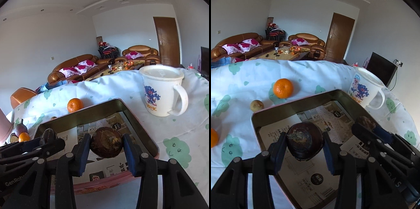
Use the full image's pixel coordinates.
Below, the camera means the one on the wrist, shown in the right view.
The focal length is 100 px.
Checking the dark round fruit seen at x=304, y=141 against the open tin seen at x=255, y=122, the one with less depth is the dark round fruit.
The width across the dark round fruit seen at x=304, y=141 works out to 4.2cm.
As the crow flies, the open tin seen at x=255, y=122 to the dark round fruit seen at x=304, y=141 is 9.0cm.
